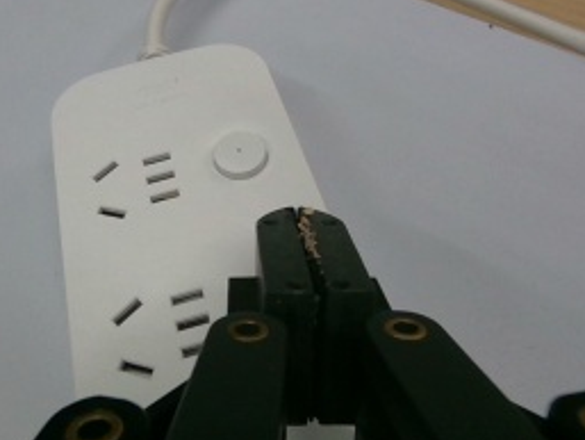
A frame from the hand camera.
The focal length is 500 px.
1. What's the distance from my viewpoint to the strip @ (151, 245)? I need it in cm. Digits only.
11.9
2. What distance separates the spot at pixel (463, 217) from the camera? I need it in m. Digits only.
0.158
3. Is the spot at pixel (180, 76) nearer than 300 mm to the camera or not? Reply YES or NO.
YES.
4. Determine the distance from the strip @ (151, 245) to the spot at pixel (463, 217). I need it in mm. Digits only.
96
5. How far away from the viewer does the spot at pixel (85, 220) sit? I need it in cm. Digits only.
12.3
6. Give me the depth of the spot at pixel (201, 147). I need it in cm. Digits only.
13.4
